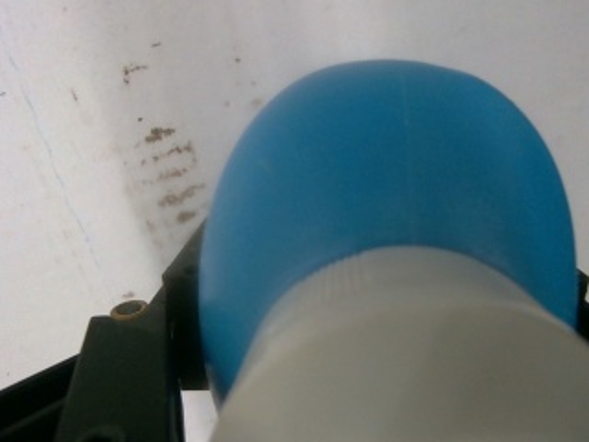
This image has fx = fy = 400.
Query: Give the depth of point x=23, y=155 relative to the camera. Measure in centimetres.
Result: It's about 22.2 centimetres away.
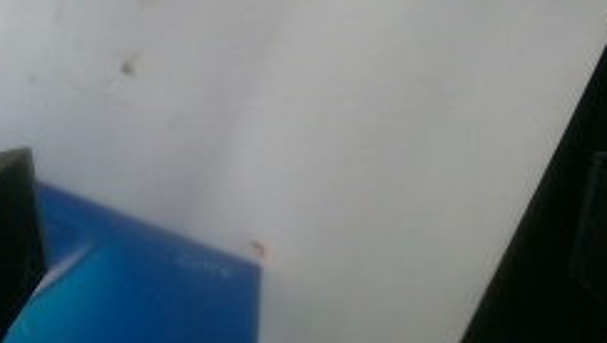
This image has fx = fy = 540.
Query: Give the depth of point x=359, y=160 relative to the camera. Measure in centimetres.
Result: It's about 33.1 centimetres away.
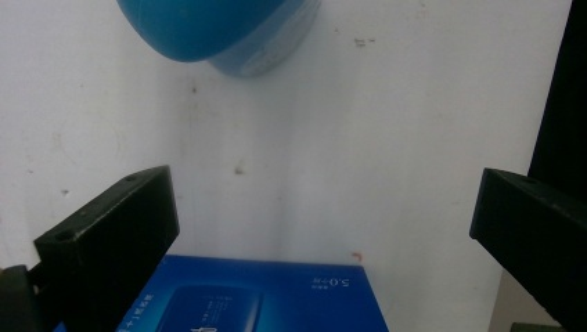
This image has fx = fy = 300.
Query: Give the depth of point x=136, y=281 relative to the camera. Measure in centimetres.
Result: It's about 7.5 centimetres away.
